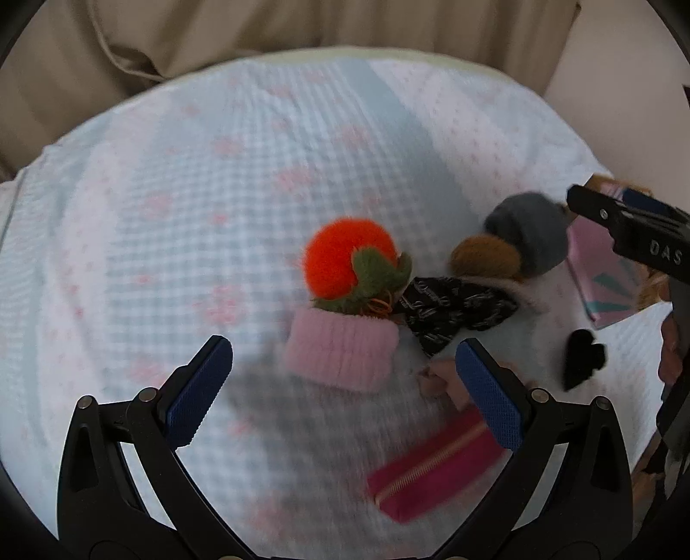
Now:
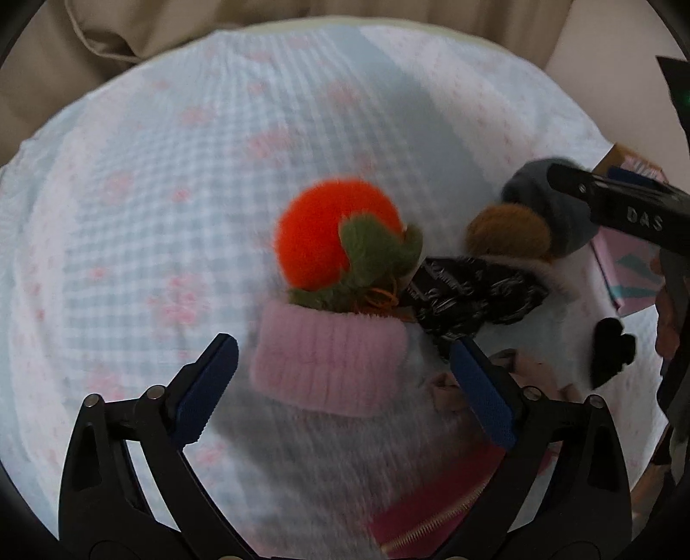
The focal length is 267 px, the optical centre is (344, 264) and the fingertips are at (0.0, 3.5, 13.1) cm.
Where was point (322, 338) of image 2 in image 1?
[337, 332]
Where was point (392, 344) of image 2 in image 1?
[387, 340]
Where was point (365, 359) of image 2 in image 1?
[368, 349]
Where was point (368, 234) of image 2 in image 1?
[371, 262]
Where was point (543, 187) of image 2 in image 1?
[518, 219]
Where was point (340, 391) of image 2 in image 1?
[348, 370]
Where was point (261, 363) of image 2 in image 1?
[292, 350]
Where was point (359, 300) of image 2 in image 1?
[363, 306]
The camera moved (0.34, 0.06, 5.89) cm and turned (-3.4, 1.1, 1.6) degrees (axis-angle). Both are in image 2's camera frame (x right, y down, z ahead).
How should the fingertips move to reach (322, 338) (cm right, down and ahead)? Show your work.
In image 1: (337, 332)
Lens distortion: small
With the camera's turn undone = (337, 332) rotated by (3.4, -1.1, -1.6) degrees = (334, 316)
Shift in y = 316 − 338 = -22 px
Pixels from centre = 316 − 264 = 52 px
Depth = (focal length × move down − pixels from centre × move ahead) ÷ shift = (267 × 0.06 − 52 × 5.89) ÷ (-22) = (16.02 − 306.28) ÷ (-22) = -290.26 ÷ (-22) = 13.2 cm
Right of the camera = (x − centre x) × depth ÷ focal length = (322 − 344) × 13.2 ÷ 267 = -1.1 cm
Down from the camera = (y − centre y) × depth ÷ focal length = (338 − 264) × 13.2 ÷ 267 = 3.7 cm
From the fingertips = (right, down, depth) − fingertips = (-1.1, 3.7, 13.2) − (0.0, 3.5, 13.1) = (-1.1, 0.2, 0.1) cm
Between the fingers? yes
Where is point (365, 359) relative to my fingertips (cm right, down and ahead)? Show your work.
In image 1: (368, 349)
Lens distortion: small
With the camera's turn undone = (368, 349) rotated by (3.4, -1.1, -1.6) degrees = (365, 331)
Shift in y = 331 − 359 = -28 px
Pixels from centre = 331 − 264 = 67 px
Depth = (focal length × move down − pixels from centre × move ahead) ÷ shift = (267 × 0.06 − 67 × 5.89) ÷ (-28) = (16.02 − 394.63) ÷ (-28) = -378.61 ÷ (-28) = 13.5 cm
Right of the camera ≈ 1.1 cm
Down from the camera ≈ 5.1 cm
From the fingertips = (right, down, depth) − fingertips = (1.1, 5.1, 13.5) − (0.0, 3.5, 13.1) = (1.1, 1.6, 0.4) cm
Between the fingers? maybe
